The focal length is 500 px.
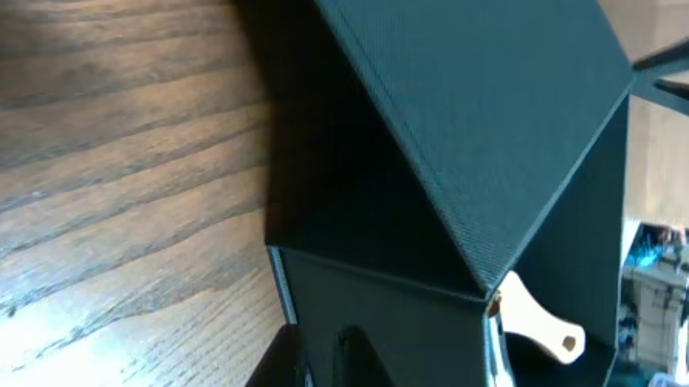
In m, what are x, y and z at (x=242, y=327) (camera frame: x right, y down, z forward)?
(-0.036, 0.047, 0.176)

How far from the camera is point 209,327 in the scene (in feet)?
0.538

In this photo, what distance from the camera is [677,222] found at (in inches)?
37.69

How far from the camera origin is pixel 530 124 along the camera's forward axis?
168 millimetres

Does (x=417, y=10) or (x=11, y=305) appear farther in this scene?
(x=417, y=10)

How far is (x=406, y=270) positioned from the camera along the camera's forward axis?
145 mm

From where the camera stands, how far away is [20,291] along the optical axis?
11.6cm

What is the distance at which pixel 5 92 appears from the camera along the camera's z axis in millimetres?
108

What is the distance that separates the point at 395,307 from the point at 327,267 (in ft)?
0.085

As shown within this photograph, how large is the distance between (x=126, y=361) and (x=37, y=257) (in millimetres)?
41

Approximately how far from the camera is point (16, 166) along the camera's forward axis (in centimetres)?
11.1

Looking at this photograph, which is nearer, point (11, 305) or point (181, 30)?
point (11, 305)

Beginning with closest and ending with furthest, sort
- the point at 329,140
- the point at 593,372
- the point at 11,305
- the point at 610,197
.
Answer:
the point at 11,305
the point at 329,140
the point at 610,197
the point at 593,372

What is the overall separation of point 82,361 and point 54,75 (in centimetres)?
7.4

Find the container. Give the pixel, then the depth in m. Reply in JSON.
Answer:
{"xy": [445, 96], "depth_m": 0.141}

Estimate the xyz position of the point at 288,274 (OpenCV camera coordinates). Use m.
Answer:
(-0.020, 0.029, 0.181)

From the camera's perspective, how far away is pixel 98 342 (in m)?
0.134

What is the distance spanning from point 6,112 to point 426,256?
0.373 feet
